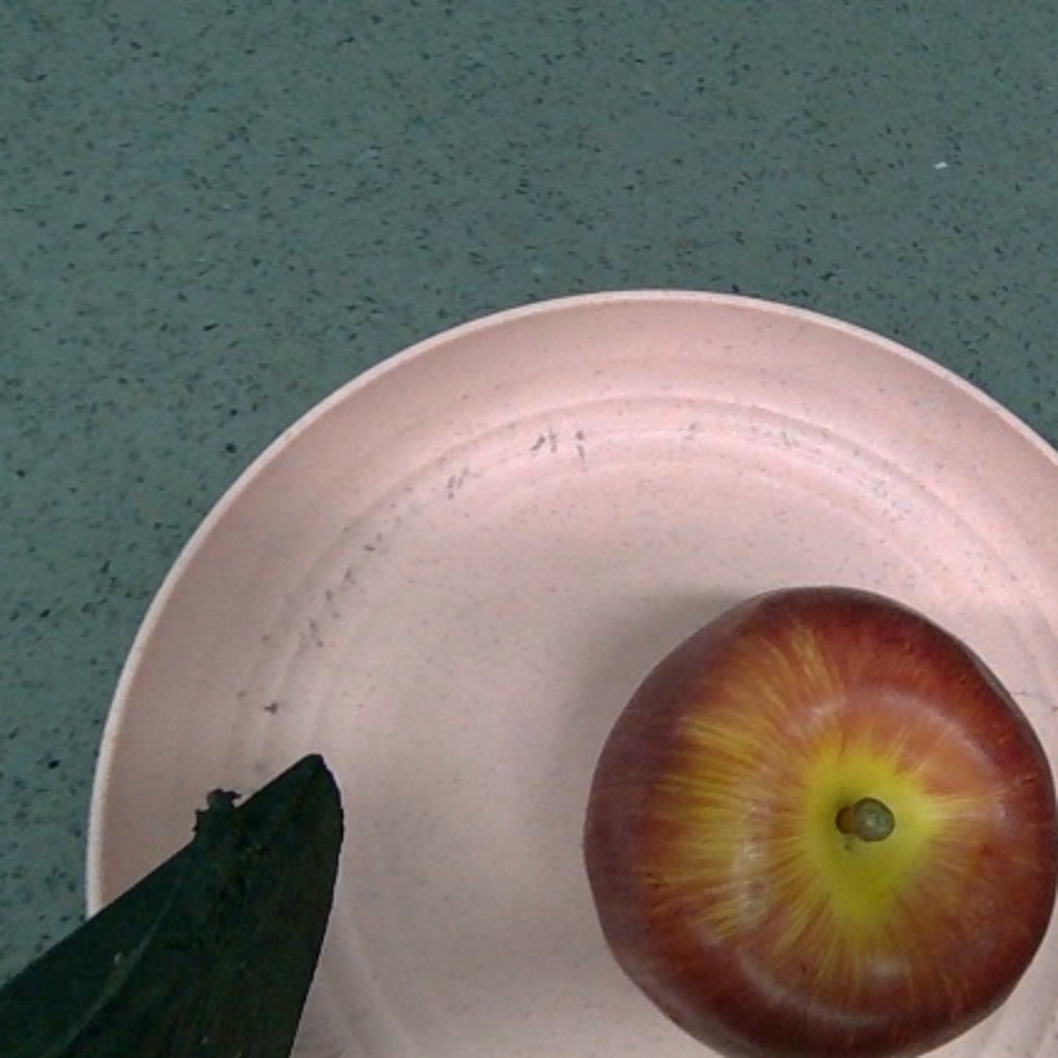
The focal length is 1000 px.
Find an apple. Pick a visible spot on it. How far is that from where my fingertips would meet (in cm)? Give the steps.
Where the fingertips would meet: at (750, 792), depth ≈ 10.2 cm
Apple: at (827, 835), depth ≈ 14.5 cm
Ahead = object depth - fingertip depth = 14.5 - 10.2 = 4.3 cm
Right of the fingertips ≈ 1.6 cm
Down from the fingertips ≈ 1.4 cm
Straight-line distance = sqrt(ahead^2 + right^2 + down^2) = sqrt(4.3^2 + 1.6^2 + 1.4^2) = 4.8 cm
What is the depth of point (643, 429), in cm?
23.5
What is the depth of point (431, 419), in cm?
22.0
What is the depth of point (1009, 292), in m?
0.286
